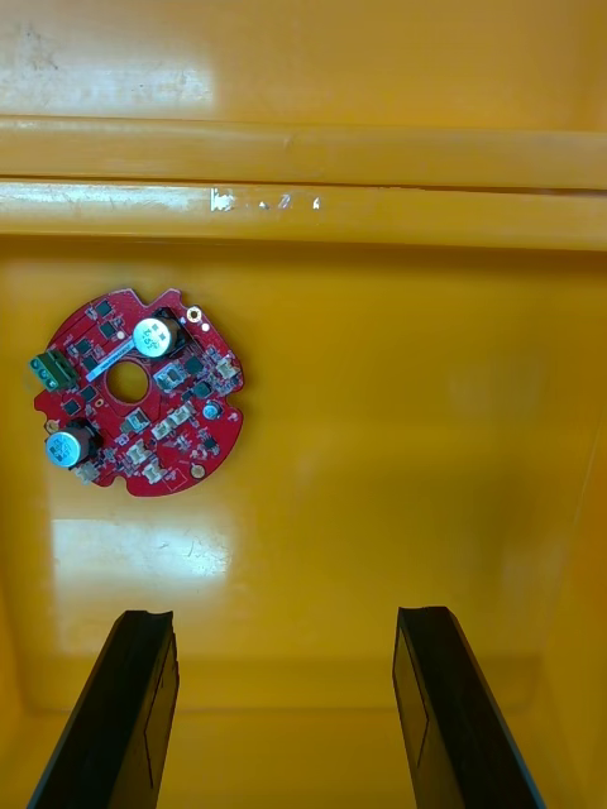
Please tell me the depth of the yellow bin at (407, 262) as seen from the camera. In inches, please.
8.2 inches.
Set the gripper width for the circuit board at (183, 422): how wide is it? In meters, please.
0.085 meters.
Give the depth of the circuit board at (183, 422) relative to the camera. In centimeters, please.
21.6 centimeters.
